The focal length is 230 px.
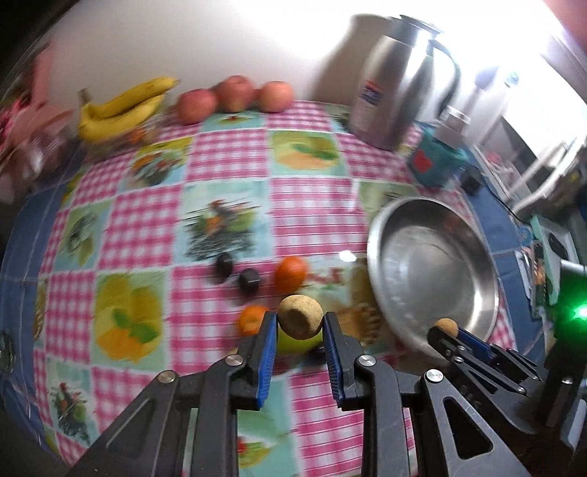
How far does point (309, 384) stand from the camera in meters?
0.200

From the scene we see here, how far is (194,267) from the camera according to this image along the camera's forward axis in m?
0.234

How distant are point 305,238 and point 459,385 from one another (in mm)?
217

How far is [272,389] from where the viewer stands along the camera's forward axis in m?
0.193

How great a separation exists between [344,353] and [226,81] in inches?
18.12

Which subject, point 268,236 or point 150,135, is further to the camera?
point 150,135

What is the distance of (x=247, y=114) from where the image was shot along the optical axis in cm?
36.4

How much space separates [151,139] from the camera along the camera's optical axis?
302 mm

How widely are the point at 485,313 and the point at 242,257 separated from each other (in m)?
0.344

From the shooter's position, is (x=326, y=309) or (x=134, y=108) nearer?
(x=326, y=309)

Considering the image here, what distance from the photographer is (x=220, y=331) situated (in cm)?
21.1

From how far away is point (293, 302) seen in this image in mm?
117

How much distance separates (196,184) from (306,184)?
0.152 meters

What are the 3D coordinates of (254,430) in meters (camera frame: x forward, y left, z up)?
(0.170, 0.041, -0.167)

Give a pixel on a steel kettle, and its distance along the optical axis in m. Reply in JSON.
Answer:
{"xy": [396, 84], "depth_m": 0.253}

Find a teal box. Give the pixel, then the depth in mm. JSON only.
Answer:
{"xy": [435, 165], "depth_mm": 297}

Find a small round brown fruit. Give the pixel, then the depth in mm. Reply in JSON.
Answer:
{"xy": [300, 316], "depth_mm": 112}

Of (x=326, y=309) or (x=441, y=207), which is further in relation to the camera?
(x=441, y=207)

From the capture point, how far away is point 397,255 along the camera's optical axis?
27.3cm

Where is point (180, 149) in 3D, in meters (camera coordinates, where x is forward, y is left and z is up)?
(0.303, 0.192, 0.179)
